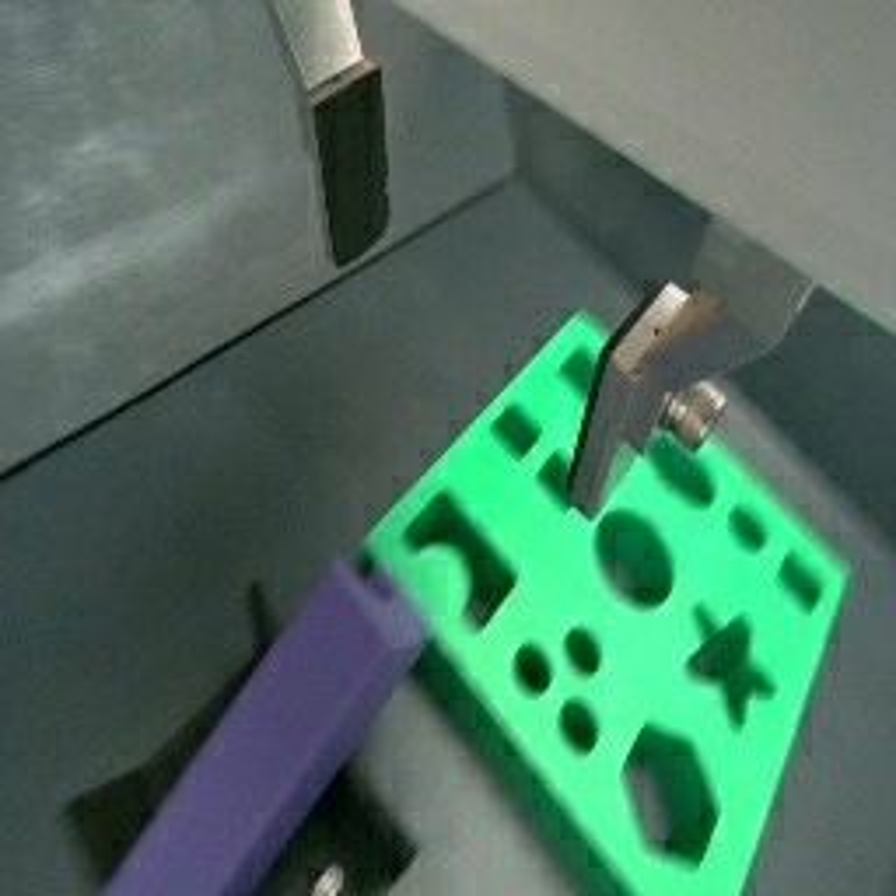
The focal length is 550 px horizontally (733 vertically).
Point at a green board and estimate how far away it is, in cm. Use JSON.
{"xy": [638, 673], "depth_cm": 30.4}
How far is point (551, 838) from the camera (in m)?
0.296
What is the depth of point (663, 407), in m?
0.111
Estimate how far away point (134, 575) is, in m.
0.327
